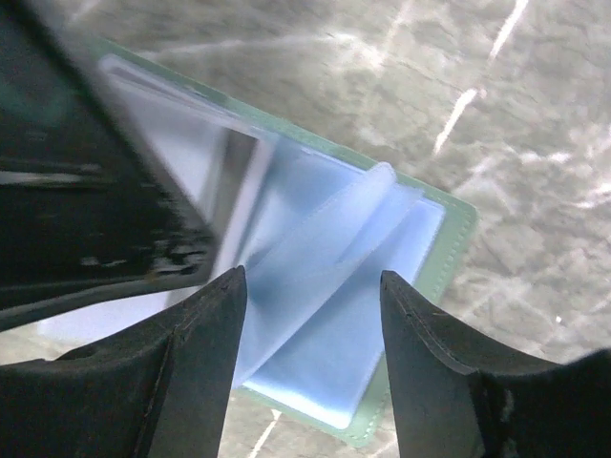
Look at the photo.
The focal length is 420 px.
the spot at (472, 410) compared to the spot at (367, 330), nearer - the spot at (472, 410)
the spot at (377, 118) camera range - 15.2 cm
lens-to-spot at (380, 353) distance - 15.8 cm
